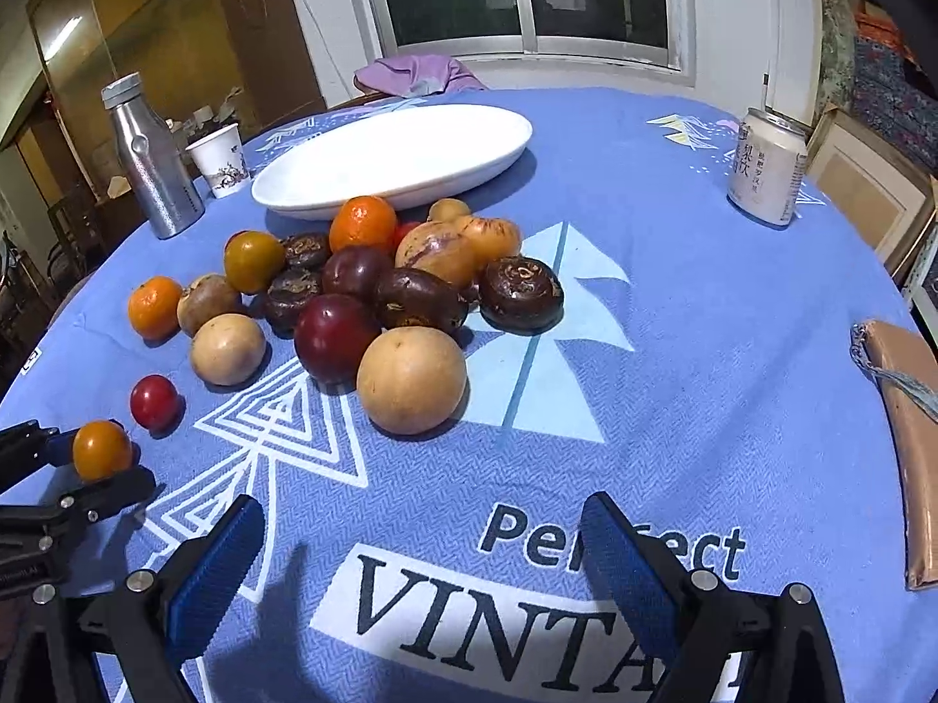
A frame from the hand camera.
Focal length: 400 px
**Question:** Does the round tan fruit @ (413, 378) span less than 20 mm in width?
[1] No
[2] Yes
**Answer:** [1] No

**Question:** Relative to the plate @ (413, 157), is the orange @ (155, 302) on the left or the right in the image?
[1] right
[2] left
**Answer:** [2] left

**Question:** The round tan fruit @ (413, 378) doesn't move. Which direction in the frame, up or down, does the plate @ (413, 157) have to travel to reach it?
[1] up
[2] down
**Answer:** [2] down

**Question:** Compared to the orange @ (155, 302), does the round tan fruit @ (413, 378) lie to the left or the right in this wrist-camera image?
[1] left
[2] right
**Answer:** [2] right

**Question:** To get to the plate @ (413, 157), does the orange @ (155, 302) need to travel up or down in the frame?
[1] down
[2] up
**Answer:** [2] up

